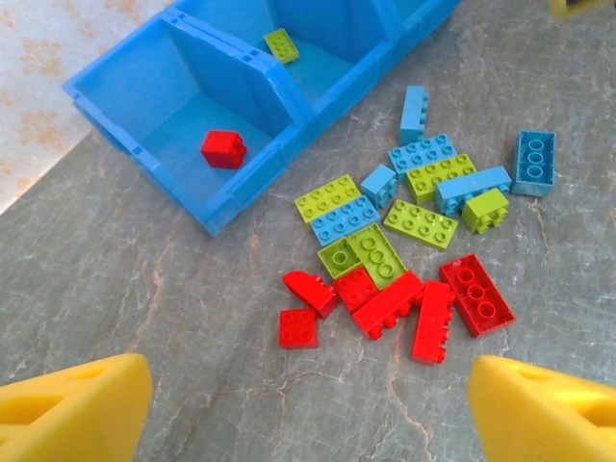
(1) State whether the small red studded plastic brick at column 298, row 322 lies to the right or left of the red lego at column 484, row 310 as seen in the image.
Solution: Left
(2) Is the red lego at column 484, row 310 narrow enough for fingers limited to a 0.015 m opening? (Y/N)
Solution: N
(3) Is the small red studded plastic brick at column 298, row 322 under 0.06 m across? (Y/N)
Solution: Y
